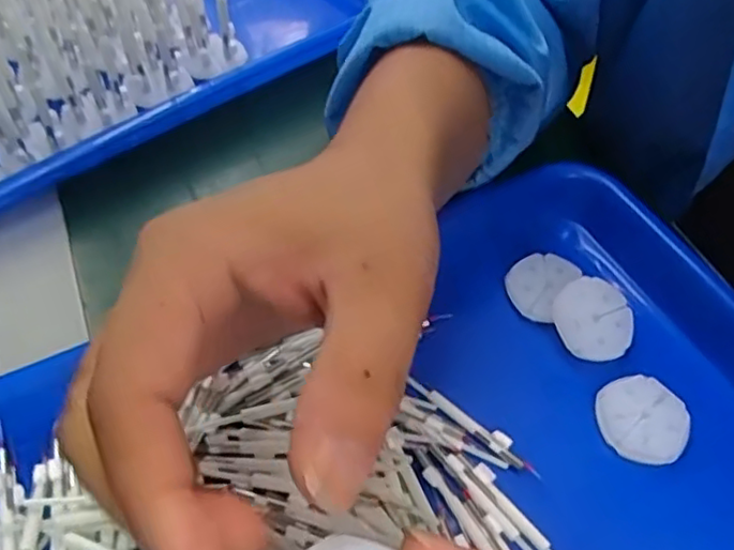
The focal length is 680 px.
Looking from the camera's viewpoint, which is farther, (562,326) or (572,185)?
(572,185)

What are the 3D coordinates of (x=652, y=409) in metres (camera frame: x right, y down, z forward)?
(0.120, 0.057, 0.280)

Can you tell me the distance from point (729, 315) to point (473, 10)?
0.626 feet

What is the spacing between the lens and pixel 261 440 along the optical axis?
26.6 cm

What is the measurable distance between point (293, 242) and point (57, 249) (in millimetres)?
231

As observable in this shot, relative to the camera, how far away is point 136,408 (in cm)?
15.5

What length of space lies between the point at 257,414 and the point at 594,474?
13.9cm

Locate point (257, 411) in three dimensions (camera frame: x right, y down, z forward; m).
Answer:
(-0.043, 0.054, 0.271)

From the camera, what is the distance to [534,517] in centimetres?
25.8

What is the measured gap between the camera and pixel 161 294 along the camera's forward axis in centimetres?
16.6

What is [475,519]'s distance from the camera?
255 mm

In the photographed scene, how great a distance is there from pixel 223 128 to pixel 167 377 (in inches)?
10.97

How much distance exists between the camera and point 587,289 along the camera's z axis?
0.308 meters

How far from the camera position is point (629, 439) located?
27.4 centimetres

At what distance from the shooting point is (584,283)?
0.308 m

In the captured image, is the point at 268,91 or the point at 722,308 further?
the point at 268,91

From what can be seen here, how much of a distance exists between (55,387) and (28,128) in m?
0.161

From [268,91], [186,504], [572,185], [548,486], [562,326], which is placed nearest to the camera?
[186,504]

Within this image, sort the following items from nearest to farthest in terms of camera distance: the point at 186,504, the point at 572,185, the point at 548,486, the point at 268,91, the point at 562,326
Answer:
1. the point at 186,504
2. the point at 548,486
3. the point at 562,326
4. the point at 572,185
5. the point at 268,91

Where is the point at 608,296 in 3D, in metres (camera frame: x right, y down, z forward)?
(0.111, 0.010, 0.307)

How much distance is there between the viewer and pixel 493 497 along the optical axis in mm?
259

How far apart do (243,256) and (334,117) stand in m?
0.161
